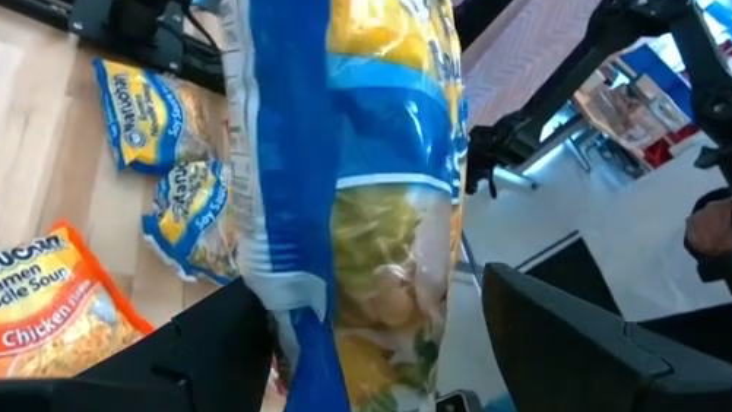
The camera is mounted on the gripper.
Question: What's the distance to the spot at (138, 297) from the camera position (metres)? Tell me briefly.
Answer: Relative to the camera, the spot at (138, 297) sits at a depth of 0.388 m.

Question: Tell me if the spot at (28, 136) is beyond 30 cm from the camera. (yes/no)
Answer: Yes.

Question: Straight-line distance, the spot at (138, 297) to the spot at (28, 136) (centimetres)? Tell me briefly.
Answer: Going straight from the spot at (138, 297) to the spot at (28, 136) covers 18.1 cm.

